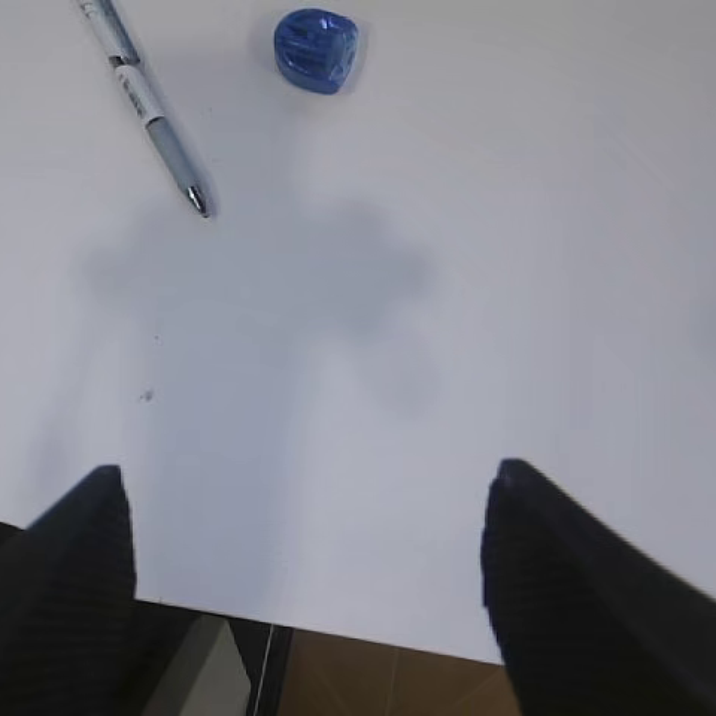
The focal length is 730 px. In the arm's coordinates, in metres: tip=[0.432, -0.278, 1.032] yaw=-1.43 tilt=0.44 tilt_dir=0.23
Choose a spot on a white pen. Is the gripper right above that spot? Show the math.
White pen: pixel (190, 179)
Where the gripper would land: (314, 384)
Gap right in the image ≈ -0.062 m
Gap up in the image ≈ 0.102 m
Image right, in the arm's axes = (cos(yaw), sin(yaw)) = (cos(-1.43), sin(-1.43)) = (0.140, -0.990)
Image up, in the arm's axes = (-sin(yaw), cos(yaw)) = (0.990, 0.140)
Move = gap right × image right + gap up × image up = -0.062 × (0.140, -0.990) + 0.102 × (0.990, 0.140) = (0.092, 0.076) m
New position = tip + move = (0.432, -0.278) + (0.092, 0.076) = (0.524, -0.202) m
Distance to move = √(0.092² + 0.076²) = 0.119 m
Lined up (within 0.02 m)? 0.119 ≥ 0.02, so no
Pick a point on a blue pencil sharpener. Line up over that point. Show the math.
Blue pencil sharpener: pixel (315, 41)
Where the gripper would land: (314, 384)
Gap right in the image ≈ 0.001 m
Gap up in the image ≈ 0.172 m
Image right, in the arm's axes = (cos(yaw), sin(yaw)) = (cos(-1.43), sin(-1.43)) = (0.140, -0.990)
Image up, in the arm's axes = (-sin(yaw), cos(yaw)) = (0.990, 0.140)
Move = gap right × image right + gap up × image up = 0.001 × (0.140, -0.990) + 0.172 × (0.990, 0.140) = (0.170, 0.023) m
New position = tip + move = (0.432, -0.278) + (0.170, 0.023) = (0.602, -0.255) m
Distance to move = √(0.170² + 0.023²) = 0.172 m
Lined up before moving (within 0.02 m)? 0.172 ≥ 0.02, so no
